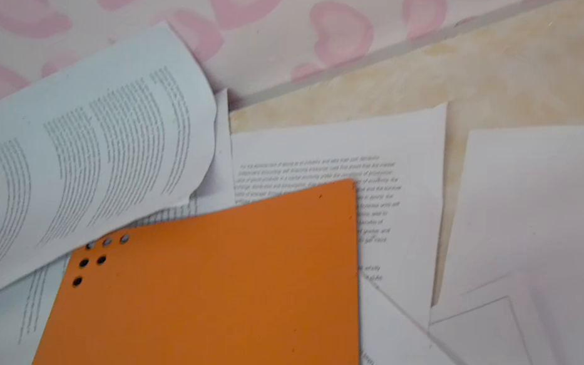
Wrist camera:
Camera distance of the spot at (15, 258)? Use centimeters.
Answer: 44.2cm
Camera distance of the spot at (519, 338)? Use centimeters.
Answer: 19.3cm
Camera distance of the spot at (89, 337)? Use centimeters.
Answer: 33.5cm
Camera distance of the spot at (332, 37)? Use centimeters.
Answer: 40.5cm
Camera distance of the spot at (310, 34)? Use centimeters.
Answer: 40.6cm
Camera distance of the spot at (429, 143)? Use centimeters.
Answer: 29.4cm
